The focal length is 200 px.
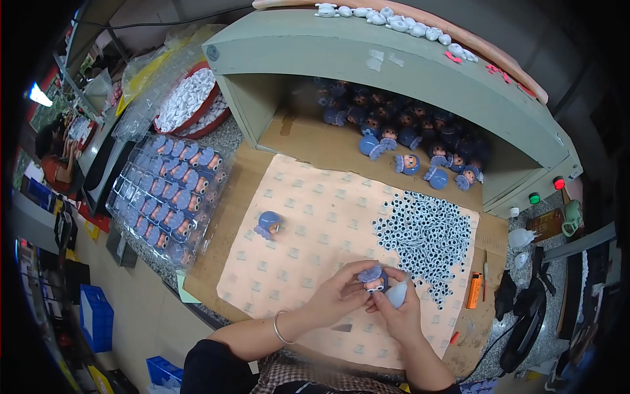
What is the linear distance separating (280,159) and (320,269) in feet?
0.79

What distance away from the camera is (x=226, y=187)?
0.39 meters

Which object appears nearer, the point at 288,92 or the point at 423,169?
the point at 423,169

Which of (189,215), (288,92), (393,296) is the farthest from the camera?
(288,92)

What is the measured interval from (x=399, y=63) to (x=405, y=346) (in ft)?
1.24

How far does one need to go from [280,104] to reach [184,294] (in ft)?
1.64

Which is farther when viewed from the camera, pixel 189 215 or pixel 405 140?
pixel 405 140

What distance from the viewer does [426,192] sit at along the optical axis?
38.2 centimetres

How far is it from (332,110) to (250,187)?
0.25 meters

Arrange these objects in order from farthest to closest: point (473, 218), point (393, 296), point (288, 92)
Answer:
point (288, 92) > point (473, 218) > point (393, 296)

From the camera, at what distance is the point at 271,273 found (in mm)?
343

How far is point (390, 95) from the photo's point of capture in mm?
426

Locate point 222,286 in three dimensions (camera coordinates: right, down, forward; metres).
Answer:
(-0.194, 0.161, 0.331)

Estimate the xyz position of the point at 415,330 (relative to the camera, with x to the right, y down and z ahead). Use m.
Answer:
(0.138, 0.191, 0.233)

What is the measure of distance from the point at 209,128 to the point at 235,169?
0.494ft

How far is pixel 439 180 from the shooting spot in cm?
35.6

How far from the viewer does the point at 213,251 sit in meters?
0.35

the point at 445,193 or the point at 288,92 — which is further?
the point at 288,92

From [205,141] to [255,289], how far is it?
0.39 metres

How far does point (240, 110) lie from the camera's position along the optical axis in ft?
1.04

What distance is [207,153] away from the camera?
0.32 meters

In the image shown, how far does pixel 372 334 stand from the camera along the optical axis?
300mm

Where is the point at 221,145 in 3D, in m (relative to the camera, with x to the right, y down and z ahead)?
(-0.254, -0.145, 0.449)
